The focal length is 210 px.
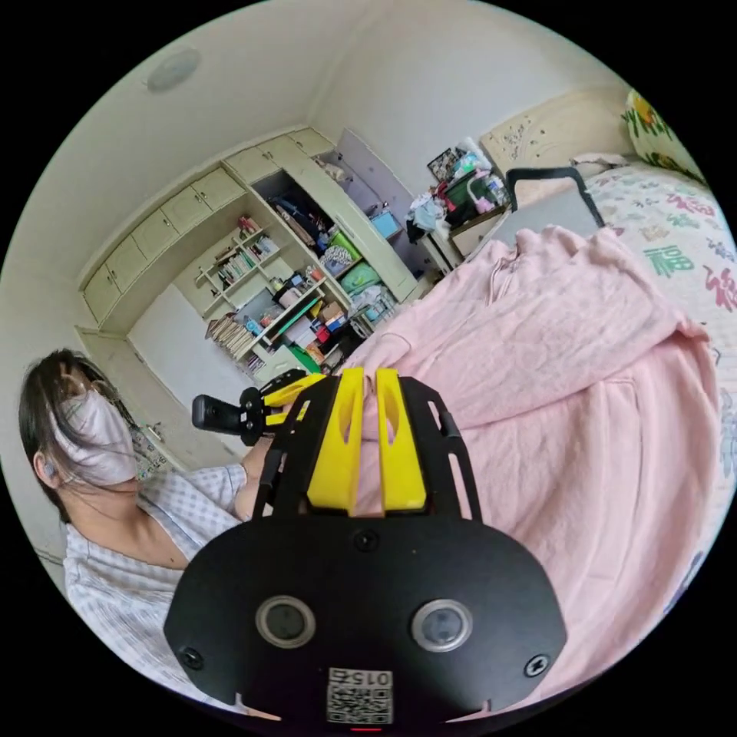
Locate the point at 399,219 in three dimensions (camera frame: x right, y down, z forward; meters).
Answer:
(0.381, -1.956, 2.365)

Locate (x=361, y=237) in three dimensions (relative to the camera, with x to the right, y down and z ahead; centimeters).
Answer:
(-9.0, -150.6, 216.4)

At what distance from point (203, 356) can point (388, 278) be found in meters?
2.39

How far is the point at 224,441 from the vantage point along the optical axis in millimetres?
2356

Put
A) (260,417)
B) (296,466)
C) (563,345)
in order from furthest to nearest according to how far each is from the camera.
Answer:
(260,417)
(563,345)
(296,466)

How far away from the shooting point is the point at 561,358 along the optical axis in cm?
15.9

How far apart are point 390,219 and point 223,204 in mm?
1998

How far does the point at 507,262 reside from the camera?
1.300ft

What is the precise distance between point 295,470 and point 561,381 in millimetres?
208

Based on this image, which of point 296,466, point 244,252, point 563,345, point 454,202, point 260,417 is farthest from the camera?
point 244,252

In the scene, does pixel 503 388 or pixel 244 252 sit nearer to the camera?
pixel 503 388

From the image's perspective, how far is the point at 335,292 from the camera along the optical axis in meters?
2.15

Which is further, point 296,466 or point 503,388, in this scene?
point 503,388

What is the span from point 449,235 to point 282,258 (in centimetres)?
198.9

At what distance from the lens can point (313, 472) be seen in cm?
6.6

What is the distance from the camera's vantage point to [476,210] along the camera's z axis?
1.34 metres

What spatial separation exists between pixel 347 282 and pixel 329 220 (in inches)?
30.21

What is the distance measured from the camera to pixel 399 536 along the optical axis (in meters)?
0.04

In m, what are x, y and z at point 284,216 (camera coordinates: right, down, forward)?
(-0.904, -1.632, 1.838)

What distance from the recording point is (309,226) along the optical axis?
6.465ft

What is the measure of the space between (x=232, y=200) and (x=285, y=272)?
3.626 ft

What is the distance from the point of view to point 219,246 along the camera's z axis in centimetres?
204.8

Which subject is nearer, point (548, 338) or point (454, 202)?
point (548, 338)
